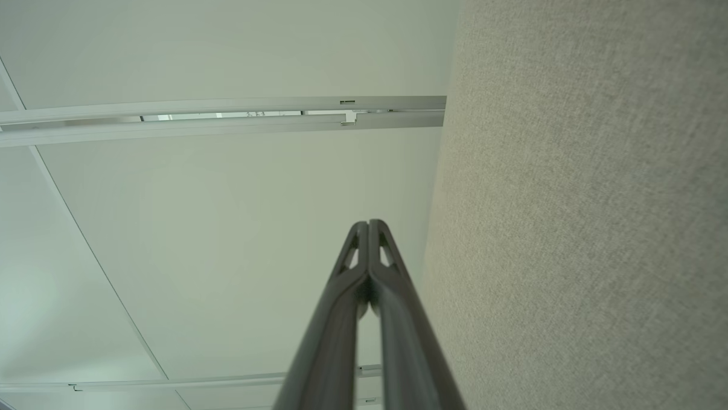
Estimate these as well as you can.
The photo places the surface at (x=62, y=211) at a depth of 696 millimetres.
A straight line from the surface at (x=62, y=211) to the surface at (x=496, y=95) would be 971 millimetres long.
Comparing the surface at (x=160, y=123) with the surface at (x=465, y=379), the object at greater depth is the surface at (x=160, y=123).
Taking depth into account, the surface at (x=629, y=23) and the surface at (x=178, y=76) are 726 millimetres apart.
Checking the surface at (x=496, y=95) against the surface at (x=629, y=23), the farther from the camera turns out to be the surface at (x=496, y=95).
Between the surface at (x=178, y=76) and the surface at (x=497, y=12), the more distant from the lens is the surface at (x=178, y=76).
